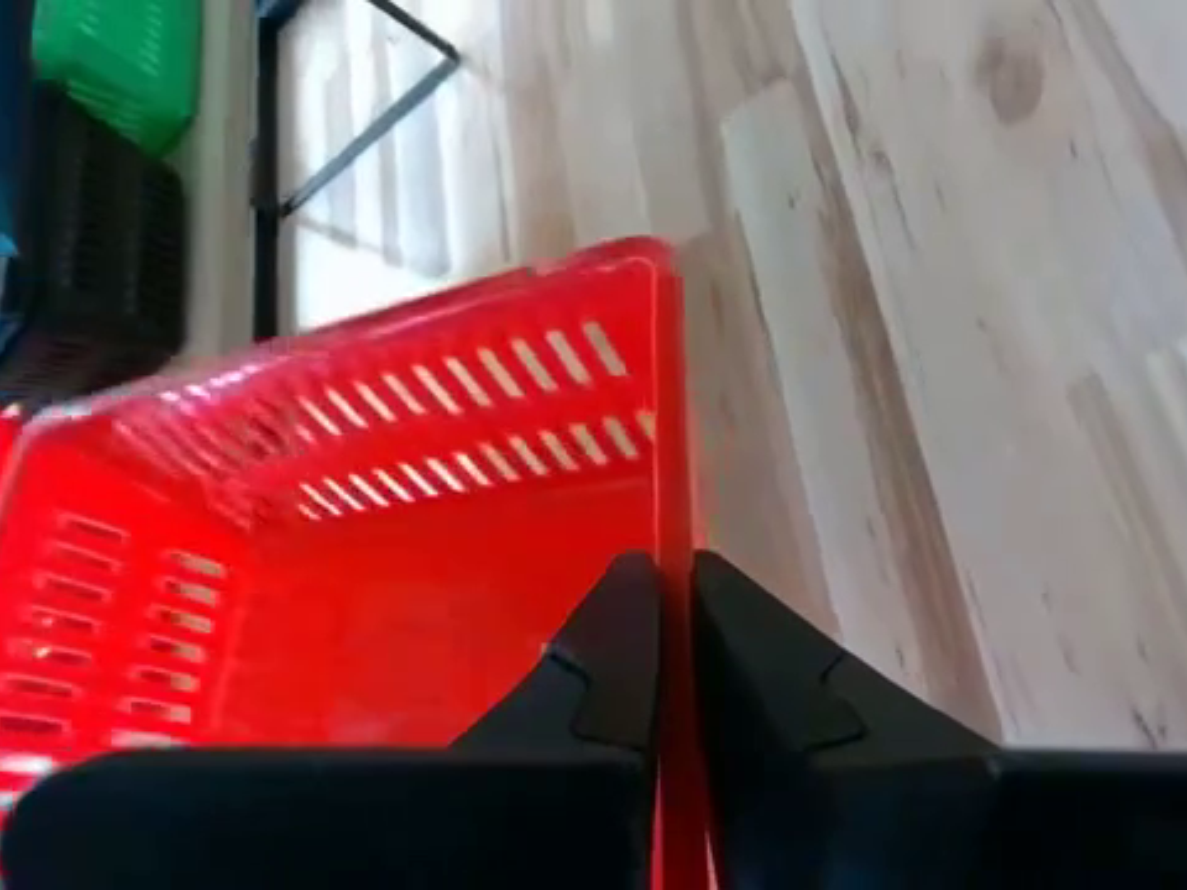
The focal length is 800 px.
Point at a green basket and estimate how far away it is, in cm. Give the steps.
Location: (114, 45)
Edge pixels: (48, 79), (196, 79)
Apparent size = 196 - 48 = 148 px
Actual size: about 6.1 cm
Depth = focal length * actual size / apparent size = 800 * 6.1 / 148 = 33.0 cm
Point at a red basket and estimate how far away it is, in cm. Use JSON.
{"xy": [305, 532], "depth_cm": 17.7}
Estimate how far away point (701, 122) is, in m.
0.366
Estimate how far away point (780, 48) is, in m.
0.346
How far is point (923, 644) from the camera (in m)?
0.264
